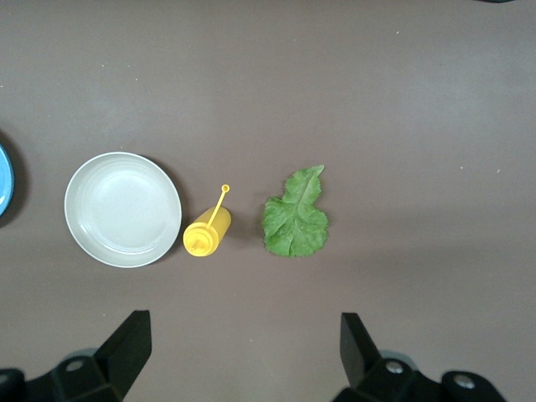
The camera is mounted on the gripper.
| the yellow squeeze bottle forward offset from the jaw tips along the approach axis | 253 millimeters |
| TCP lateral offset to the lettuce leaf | 58 millimeters to the right |
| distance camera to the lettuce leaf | 556 millimeters |
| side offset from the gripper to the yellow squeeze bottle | 71 millimeters to the left |
